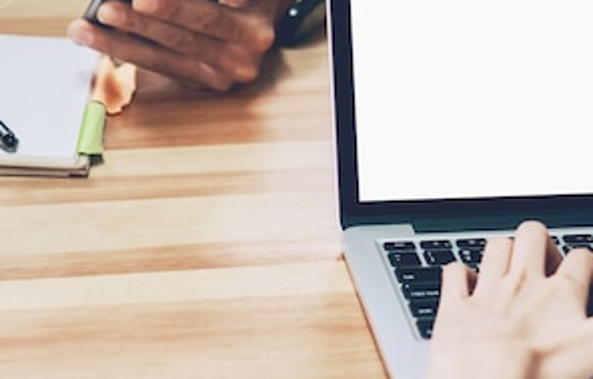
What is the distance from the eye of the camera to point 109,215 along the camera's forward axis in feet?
2.77

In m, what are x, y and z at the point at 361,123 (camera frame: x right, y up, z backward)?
(0.04, 0.04, -0.79)

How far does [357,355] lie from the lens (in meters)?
0.69

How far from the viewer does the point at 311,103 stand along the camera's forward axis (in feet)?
3.41

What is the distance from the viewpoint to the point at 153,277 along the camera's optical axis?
77 centimetres

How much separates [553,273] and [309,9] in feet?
1.77

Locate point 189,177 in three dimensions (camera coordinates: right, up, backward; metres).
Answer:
(-0.08, 0.01, -0.90)

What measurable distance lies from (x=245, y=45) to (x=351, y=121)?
0.90 feet

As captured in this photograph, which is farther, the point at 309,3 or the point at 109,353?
the point at 309,3

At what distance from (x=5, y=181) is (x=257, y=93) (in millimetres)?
248

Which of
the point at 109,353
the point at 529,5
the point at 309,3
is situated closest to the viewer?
the point at 109,353

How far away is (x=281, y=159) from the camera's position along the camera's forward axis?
934 mm

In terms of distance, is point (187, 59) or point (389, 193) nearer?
point (389, 193)

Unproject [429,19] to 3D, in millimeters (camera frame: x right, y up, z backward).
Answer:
(85, 109, -808)

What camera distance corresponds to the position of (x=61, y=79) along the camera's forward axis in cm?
103

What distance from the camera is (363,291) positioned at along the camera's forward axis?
726 millimetres

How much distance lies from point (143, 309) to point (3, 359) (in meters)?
0.09

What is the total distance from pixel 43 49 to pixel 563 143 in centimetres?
49

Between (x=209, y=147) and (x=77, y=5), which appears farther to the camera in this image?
(x=77, y=5)

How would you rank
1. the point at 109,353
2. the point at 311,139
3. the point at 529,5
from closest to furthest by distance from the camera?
the point at 109,353 → the point at 529,5 → the point at 311,139

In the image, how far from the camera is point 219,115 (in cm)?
101

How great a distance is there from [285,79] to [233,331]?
0.42 m

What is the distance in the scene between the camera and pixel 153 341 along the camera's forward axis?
70cm
